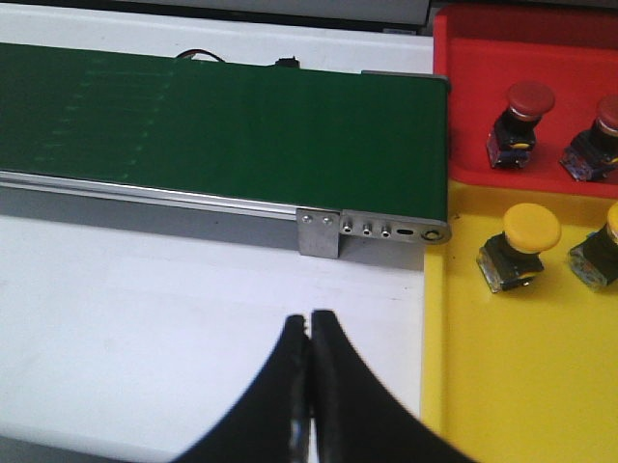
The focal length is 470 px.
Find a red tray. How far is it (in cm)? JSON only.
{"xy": [488, 47], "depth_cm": 54.0}
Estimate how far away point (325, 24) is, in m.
0.579
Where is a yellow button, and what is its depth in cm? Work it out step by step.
Location: (531, 226)
Edge pixels: (506, 235), (556, 219)
Size in the image = √((556 − 506)² + (235 − 219)²) = 52 px
Physical size ≈ 3.6 cm
Distance = focal length × physical size / size in the image = 470 × 3.6 / 52 = 32.5 cm
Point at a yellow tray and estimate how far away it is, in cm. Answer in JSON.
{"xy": [519, 366], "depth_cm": 34.7}
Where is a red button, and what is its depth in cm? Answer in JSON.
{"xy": [531, 98], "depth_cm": 38.7}
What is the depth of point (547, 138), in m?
0.463
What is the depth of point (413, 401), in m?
0.339
